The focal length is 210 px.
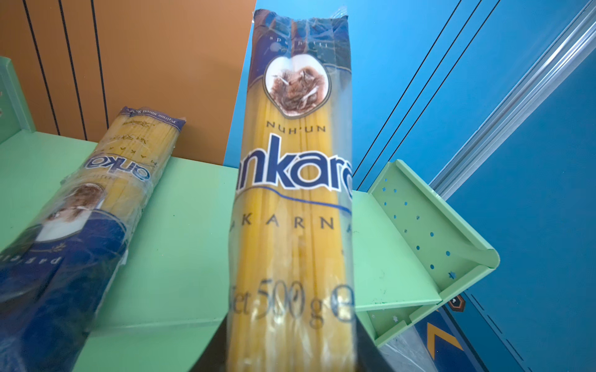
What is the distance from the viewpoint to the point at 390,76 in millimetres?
409

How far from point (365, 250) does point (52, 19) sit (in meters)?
0.515

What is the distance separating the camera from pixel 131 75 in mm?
332

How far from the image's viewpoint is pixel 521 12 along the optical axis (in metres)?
0.381

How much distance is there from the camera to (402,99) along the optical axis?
17.40 inches

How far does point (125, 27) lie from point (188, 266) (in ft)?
1.092

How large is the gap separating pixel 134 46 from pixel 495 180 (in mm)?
775

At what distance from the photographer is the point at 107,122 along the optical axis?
0.368 metres

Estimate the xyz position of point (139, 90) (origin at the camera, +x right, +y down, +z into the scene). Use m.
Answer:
(-0.251, -0.143, 0.347)

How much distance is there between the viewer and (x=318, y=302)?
0.186 feet

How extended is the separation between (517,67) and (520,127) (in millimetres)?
124

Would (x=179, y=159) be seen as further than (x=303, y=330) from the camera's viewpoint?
Yes

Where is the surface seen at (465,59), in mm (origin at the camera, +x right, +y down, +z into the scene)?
(349, -228, 415)

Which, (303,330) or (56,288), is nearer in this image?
(303,330)

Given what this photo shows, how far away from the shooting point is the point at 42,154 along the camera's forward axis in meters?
0.217

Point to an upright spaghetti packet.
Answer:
(295, 193)

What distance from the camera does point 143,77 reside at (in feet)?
1.105

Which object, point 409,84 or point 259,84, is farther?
point 409,84
